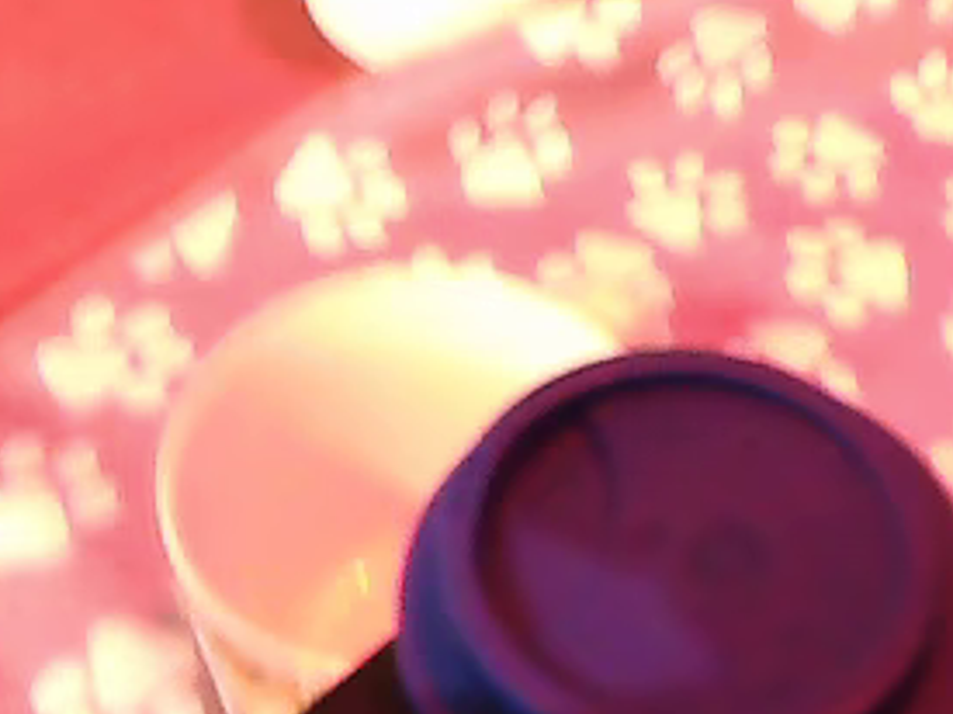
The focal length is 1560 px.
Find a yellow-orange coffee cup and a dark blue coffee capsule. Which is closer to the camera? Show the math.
Yellow-orange coffee cup: pixel (251, 400), depth ≈ 27.2 cm
Dark blue coffee capsule: pixel (691, 608), depth ≈ 8.4 cm
Comparison: 8.4 < 27.2
Answer: dark blue coffee capsule
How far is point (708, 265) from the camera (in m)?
0.396
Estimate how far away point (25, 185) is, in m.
0.407
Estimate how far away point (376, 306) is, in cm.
28.1
